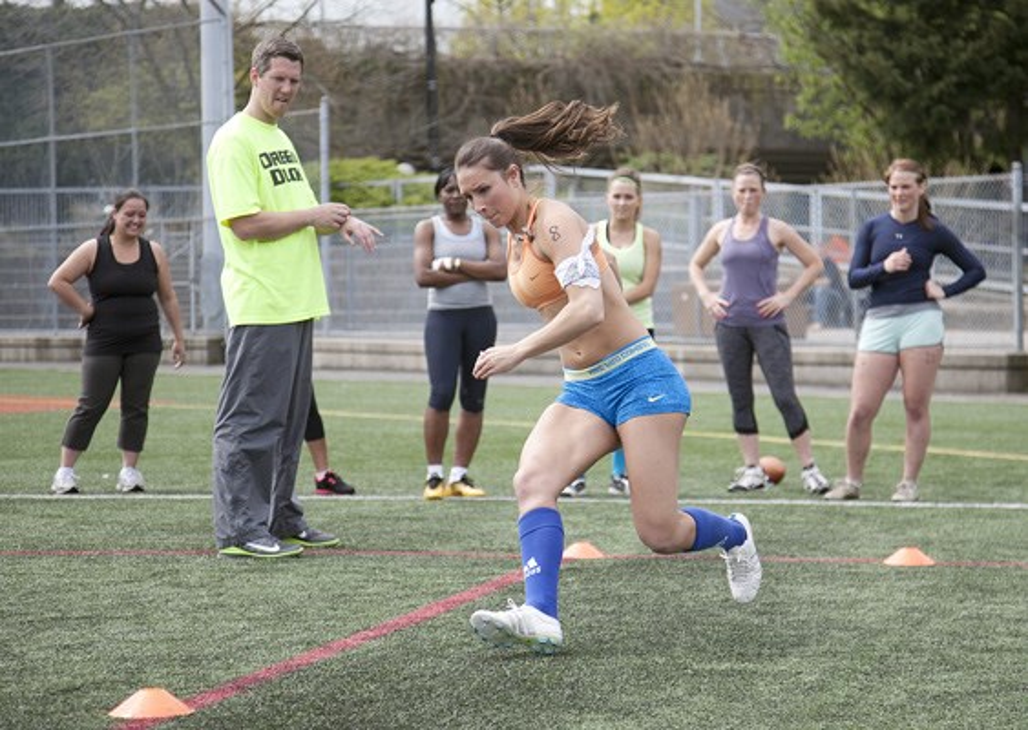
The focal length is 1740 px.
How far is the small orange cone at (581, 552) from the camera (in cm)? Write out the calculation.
Endpoints: (562, 556), (605, 554)
Real size ≈ 19.8 cm
Size in the image = √((605 − 562)² + (556 − 554)²) = 43 px
Depth = focal length × real size ÷ size in the image = 1740 × 19.8 ÷ 43 = 801.2 cm
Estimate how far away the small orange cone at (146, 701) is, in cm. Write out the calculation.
Endpoints: (108, 713), (193, 709)
Real size ≈ 24.6 cm
Size in the image = √((193 − 108)² + (713 − 709)²) = 85 px
Depth = focal length × real size ÷ size in the image = 1740 × 24.6 ÷ 85 = 503.6 cm
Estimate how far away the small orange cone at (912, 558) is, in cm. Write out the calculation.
Endpoints: (883, 560), (934, 560)
Real size ≈ 23.3 cm
Size in the image = 934 − 883 = 51 px
Depth = focal length × real size ÷ size in the image = 1740 × 23.3 ÷ 51 = 794.9 cm
